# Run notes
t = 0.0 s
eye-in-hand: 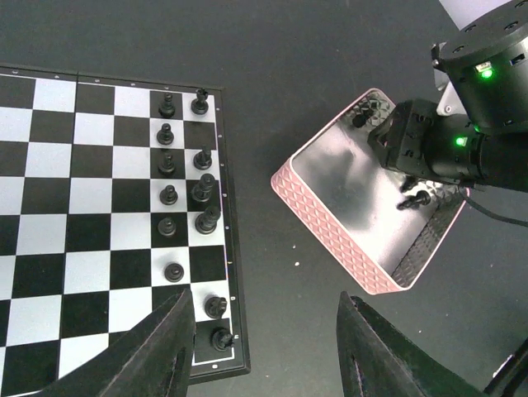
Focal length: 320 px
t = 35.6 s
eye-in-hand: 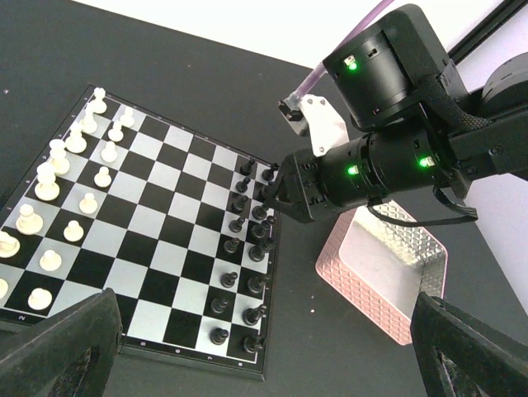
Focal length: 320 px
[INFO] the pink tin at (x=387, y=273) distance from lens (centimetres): 49.6
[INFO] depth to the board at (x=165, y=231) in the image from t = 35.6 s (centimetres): 34.4
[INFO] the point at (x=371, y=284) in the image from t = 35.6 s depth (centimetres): 46.9
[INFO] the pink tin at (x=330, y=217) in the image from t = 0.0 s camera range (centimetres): 30.8
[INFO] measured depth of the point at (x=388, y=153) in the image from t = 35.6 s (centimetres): 24.1
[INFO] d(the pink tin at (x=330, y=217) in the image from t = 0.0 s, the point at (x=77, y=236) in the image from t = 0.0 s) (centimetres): 21.9
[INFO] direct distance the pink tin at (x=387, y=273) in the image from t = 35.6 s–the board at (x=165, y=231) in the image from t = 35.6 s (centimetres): 34.2
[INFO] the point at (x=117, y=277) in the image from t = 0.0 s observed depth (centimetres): 25.8
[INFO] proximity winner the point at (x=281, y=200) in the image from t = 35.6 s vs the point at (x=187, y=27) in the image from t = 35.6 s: point at (x=281, y=200) in the image from t = 35.6 s
